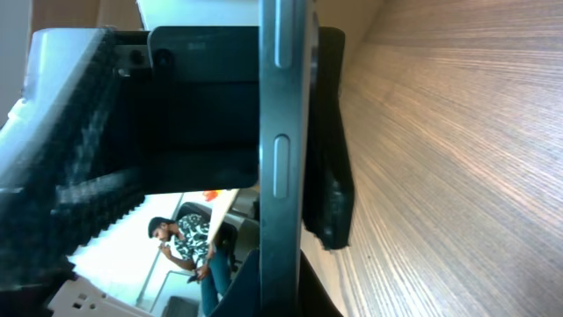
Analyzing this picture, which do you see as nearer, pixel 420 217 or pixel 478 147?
pixel 478 147

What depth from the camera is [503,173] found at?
0.27 metres

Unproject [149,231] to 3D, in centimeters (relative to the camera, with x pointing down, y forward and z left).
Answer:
(62.8, 242.9, 110.2)

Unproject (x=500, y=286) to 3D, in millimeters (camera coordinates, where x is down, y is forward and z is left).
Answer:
(108, 237, -186)

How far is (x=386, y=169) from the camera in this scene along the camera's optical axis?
43.0cm

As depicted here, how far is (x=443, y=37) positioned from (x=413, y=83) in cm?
7.6

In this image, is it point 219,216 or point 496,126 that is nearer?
point 496,126

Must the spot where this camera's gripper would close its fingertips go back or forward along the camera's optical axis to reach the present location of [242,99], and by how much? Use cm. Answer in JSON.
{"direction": "forward", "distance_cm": 2.6}

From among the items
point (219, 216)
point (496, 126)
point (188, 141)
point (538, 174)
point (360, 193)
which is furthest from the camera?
point (219, 216)

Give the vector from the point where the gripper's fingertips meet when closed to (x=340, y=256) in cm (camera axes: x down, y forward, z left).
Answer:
(12.2, 35.6, -9.9)

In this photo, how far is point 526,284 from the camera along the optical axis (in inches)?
8.74

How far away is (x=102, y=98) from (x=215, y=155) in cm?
4.9

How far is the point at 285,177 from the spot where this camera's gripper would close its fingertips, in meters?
0.05

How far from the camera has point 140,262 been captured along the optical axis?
2.64 meters

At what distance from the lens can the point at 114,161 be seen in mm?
103

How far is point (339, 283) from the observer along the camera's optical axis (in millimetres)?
428

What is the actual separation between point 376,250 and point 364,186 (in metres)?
0.11

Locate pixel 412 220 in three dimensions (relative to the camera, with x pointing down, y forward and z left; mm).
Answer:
(77, 348, -163)

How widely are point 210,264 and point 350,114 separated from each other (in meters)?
1.94

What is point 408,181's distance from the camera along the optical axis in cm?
37.8

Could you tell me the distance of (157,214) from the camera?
2477mm

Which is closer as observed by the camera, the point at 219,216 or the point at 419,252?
the point at 419,252

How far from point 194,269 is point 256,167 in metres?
2.54

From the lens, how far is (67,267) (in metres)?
0.30

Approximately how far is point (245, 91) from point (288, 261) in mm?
79

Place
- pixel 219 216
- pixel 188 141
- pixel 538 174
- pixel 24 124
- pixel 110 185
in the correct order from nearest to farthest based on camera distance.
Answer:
pixel 24 124 → pixel 110 185 → pixel 188 141 → pixel 538 174 → pixel 219 216

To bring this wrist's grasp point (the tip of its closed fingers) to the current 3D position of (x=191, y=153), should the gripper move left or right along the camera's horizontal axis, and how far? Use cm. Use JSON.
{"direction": "left", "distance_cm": 3.8}
